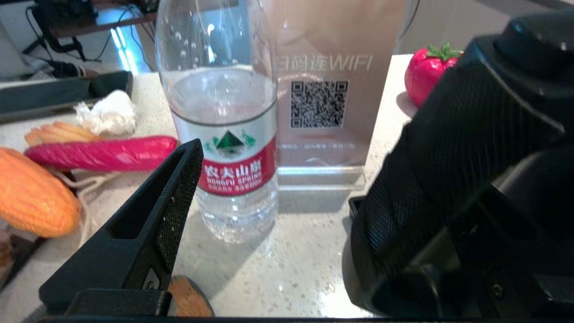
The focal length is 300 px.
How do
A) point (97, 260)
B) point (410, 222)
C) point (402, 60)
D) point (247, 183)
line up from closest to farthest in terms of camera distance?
point (97, 260) < point (410, 222) < point (247, 183) < point (402, 60)

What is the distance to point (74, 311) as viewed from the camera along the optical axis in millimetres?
55

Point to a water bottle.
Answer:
[224, 119]

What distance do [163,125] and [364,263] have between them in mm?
314

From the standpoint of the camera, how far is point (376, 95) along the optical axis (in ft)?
0.772

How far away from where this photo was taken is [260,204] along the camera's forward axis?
21.1cm

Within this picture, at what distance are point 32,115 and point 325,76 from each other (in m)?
0.374

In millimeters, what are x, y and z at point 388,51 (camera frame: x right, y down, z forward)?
(72, -79, 210)

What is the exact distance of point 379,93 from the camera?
0.770 feet

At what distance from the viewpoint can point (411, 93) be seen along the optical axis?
0.372 metres

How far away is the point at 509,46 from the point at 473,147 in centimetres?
2.2

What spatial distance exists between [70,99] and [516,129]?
18.31 inches

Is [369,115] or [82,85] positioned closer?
[369,115]

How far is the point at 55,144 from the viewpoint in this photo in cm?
26.7

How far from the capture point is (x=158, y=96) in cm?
41.1

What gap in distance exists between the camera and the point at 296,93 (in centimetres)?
23.3

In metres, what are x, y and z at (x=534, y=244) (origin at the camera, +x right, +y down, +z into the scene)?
(0.063, 0.021, 0.074)

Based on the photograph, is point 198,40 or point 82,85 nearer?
point 198,40
